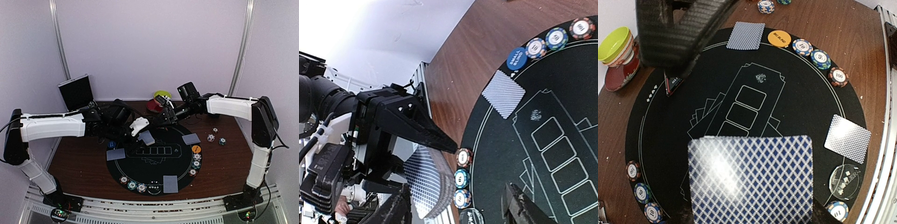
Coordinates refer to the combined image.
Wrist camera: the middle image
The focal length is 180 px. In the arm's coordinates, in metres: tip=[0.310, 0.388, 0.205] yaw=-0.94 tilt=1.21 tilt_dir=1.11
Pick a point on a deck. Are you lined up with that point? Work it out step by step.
Deck: pixel (428, 181)
Where the gripper would land if lowered vertically: (565, 184)
Error right in the picture ≈ -0.058 m
Error up in the picture ≈ 0.014 m
Picture right, in the arm's axes = (cos(yaw), sin(yaw)) = (cos(-0.94), sin(-0.94)) = (0.590, -0.808)
Picture up, in the arm's axes = (-sin(yaw), cos(yaw)) = (0.808, 0.590)
Move = error right * picture right + error up * picture up = -0.058 * (0.590, -0.808) + 0.014 * (0.808, 0.590) = (-0.023, 0.055) m
Target = tip + move = (0.310, 0.388) + (-0.023, 0.055) = (0.287, 0.443) m
Length of the move = sqrt((-0.023)^2 + 0.055^2) = 0.060 m
Lined up (within 0.02 m)? 0.060 >= 0.02, so no
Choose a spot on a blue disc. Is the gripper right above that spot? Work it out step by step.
Blue disc: pixel (517, 58)
Where the gripper would land if lowered vertically: (565, 184)
Error right in the picture ≈ -0.024 m
Error up in the picture ≈ 0.232 m
Picture right, in the arm's axes = (cos(yaw), sin(yaw)) = (cos(-0.94), sin(-0.94)) = (0.590, -0.808)
Picture up, in the arm's axes = (-sin(yaw), cos(yaw)) = (0.808, 0.590)
Move = error right * picture right + error up * picture up = -0.024 * (0.590, -0.808) + 0.232 * (0.808, 0.590) = (0.173, 0.156) m
Target = tip + move = (0.310, 0.388) + (0.173, 0.156) = (0.483, 0.544) m
Length of the move = sqrt(0.173^2 + 0.156^2) = 0.233 m
Lined up (within 0.02 m)? 0.233 >= 0.02, so no
